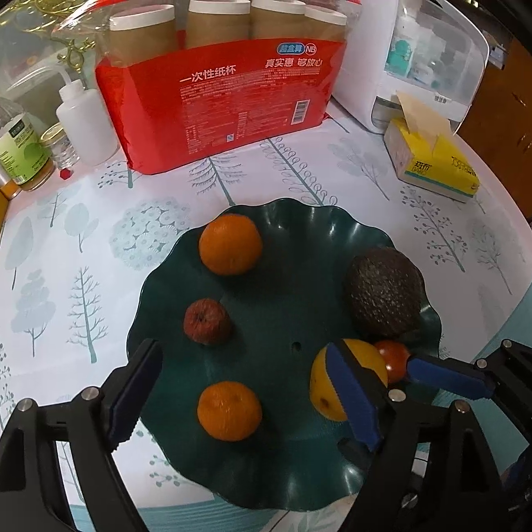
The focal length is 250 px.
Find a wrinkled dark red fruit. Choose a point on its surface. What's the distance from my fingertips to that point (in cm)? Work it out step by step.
Where the fingertips would meet: pixel (240, 343), depth ≈ 13.1 cm
Wrinkled dark red fruit: pixel (208, 321), depth ≈ 16.2 cm
Forward = object depth − fingertip depth = 16.2 − 13.1 = 3.1 cm
Right of the fingertips ≈ -2.1 cm
Down from the fingertips ≈ -0.6 cm
Distance = √(forward² + right² + down²) = √(3.1² + (-2.1)² + (-0.6)²) = 3.8 cm
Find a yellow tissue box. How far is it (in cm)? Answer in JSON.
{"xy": [429, 168], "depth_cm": 22.7}
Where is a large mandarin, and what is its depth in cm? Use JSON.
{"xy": [231, 244], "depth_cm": 17.2}
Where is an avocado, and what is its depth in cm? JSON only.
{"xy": [386, 292], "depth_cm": 14.0}
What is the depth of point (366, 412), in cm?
6.8
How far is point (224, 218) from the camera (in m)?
0.18
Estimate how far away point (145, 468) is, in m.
0.14
